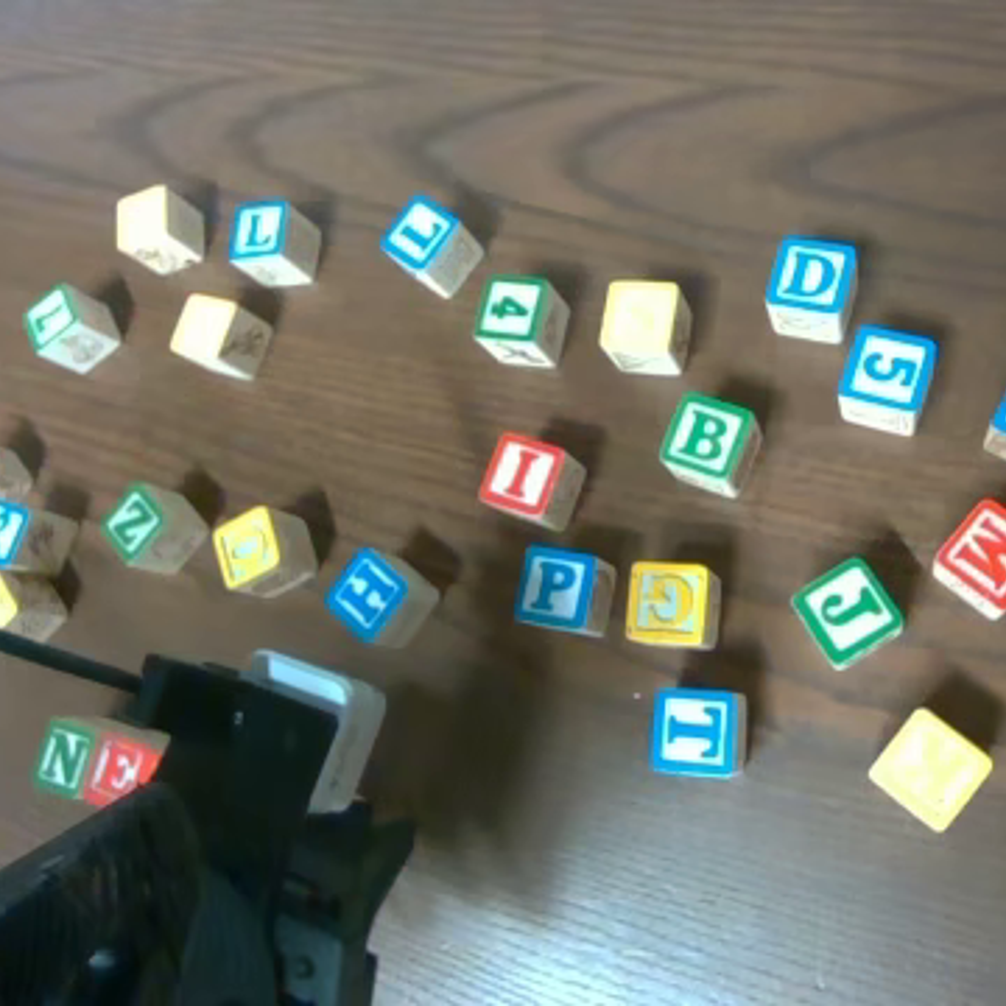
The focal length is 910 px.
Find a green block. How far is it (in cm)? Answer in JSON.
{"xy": [845, 610], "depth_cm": 32.6}
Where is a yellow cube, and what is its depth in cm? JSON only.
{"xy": [931, 767], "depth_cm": 30.6}
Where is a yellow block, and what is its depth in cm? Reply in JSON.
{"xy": [250, 557], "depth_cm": 40.4}
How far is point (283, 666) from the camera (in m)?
0.281
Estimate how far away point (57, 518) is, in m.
0.462
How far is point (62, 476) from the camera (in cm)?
48.5
